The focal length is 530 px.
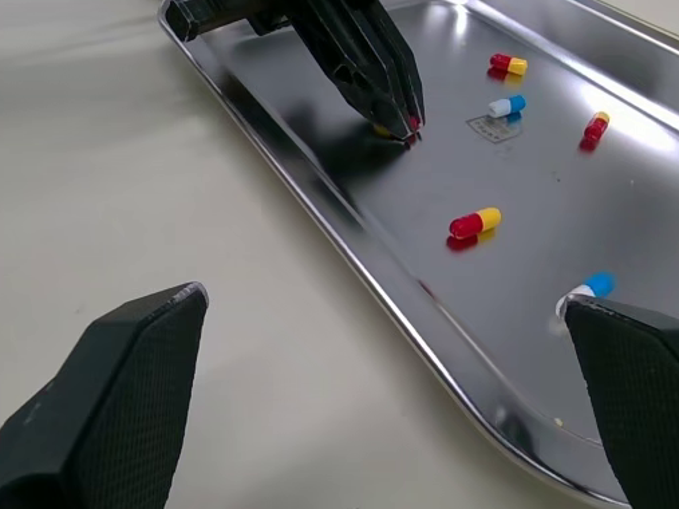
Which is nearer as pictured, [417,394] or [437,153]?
[417,394]

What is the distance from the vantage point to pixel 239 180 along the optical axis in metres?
0.21

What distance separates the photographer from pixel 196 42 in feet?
0.77

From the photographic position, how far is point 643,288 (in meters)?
0.17

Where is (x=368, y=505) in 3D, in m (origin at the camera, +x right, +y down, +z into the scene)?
(0.007, 0.061, 0.125)

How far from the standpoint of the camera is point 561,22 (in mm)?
289

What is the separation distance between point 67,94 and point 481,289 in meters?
0.21

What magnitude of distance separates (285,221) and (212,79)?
0.07 m

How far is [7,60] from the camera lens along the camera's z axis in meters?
0.27

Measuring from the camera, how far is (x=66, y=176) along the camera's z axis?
0.21 m

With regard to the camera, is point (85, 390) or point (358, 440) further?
point (358, 440)

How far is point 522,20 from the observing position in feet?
1.00

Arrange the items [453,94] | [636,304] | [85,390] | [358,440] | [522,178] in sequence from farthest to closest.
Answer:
[453,94] → [522,178] → [636,304] → [358,440] → [85,390]

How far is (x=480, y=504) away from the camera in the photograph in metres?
0.12

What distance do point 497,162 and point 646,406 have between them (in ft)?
0.52

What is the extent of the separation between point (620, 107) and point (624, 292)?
12.4 centimetres

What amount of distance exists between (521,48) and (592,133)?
0.284ft

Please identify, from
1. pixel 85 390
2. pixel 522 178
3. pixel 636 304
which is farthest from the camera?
pixel 522 178

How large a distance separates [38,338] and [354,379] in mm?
94

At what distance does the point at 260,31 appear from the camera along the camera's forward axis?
233 millimetres

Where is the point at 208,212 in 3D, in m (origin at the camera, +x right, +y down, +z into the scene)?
(-0.048, -0.015, 0.194)

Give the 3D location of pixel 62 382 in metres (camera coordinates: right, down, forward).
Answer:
(-0.034, 0.016, 0.065)

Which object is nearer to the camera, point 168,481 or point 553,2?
point 168,481
